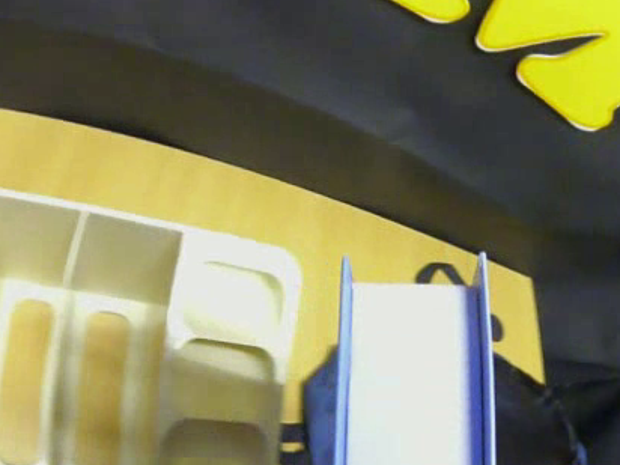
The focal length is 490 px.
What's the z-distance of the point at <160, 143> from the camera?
0.613 m
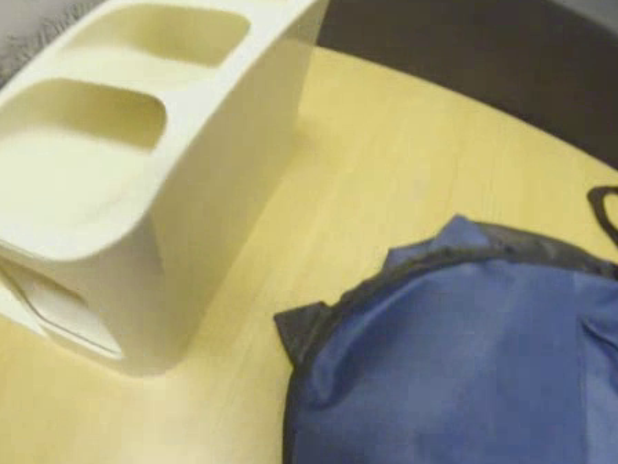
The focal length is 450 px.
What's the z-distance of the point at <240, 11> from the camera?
0.242 m
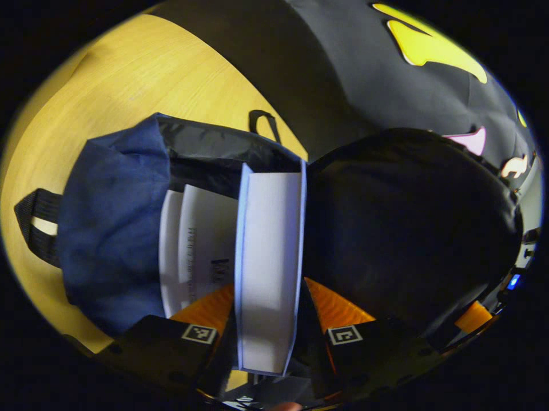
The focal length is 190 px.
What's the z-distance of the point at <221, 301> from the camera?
0.095 m
